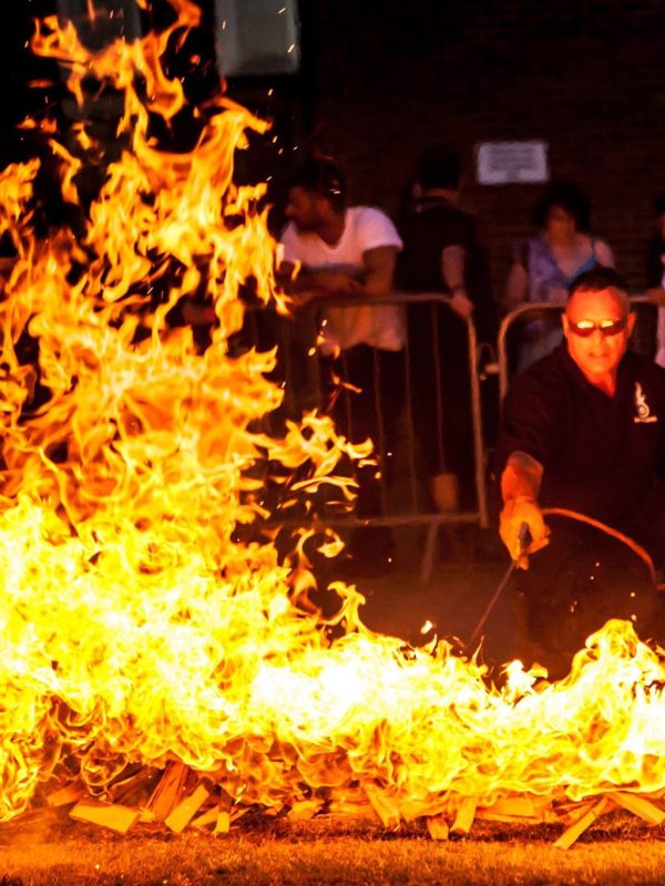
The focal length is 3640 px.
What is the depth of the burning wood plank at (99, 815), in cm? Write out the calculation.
Edges: (73, 806), (135, 823)
Physical size ≈ 18.2 cm
Apparent size = sqrt((135 - 73)^2 + (823 - 806)^2) = 64 px
Depth = focal length * physical size / apparent size = 3640 * 18.2 / 64 = 1035.1 cm
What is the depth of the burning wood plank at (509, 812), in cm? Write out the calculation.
Edges: (477, 808), (547, 812)
Physical size ≈ 19.7 cm
Apparent size = sqrt((547 - 477)^2 + (812 - 808)^2) = 70 px
Depth = focal length * physical size / apparent size = 3640 * 19.7 / 70 = 1024.4 cm
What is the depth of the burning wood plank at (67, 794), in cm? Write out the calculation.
Edges: (45, 802), (84, 787)
Physical size ≈ 12.0 cm
Apparent size = sqrt((84 - 45)^2 + (802 - 787)^2) = 42 px
Depth = focal length * physical size / apparent size = 3640 * 12.0 / 42 = 1040.0 cm
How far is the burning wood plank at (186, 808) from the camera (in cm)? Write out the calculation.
Edges: (207, 789), (169, 829)
Physical size ≈ 15.7 cm
Apparent size = sqrt((207 - 169)^2 + (829 - 789)^2) = 55 px
Depth = focal length * physical size / apparent size = 3640 * 15.7 / 55 = 1039.1 cm
